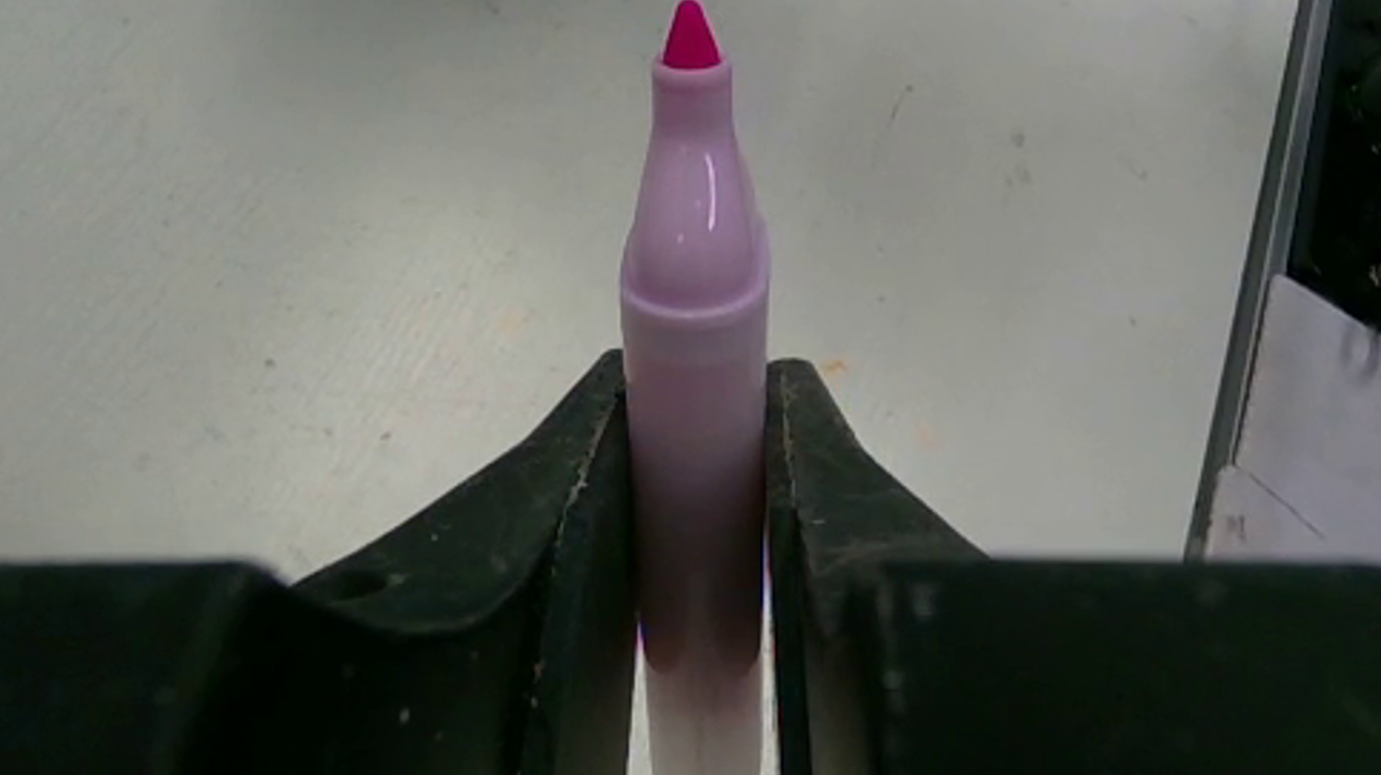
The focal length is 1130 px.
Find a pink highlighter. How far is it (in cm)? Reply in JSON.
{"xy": [699, 267], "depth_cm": 10.4}
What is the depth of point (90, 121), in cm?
32.8
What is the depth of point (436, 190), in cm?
35.4
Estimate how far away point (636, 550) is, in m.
0.09
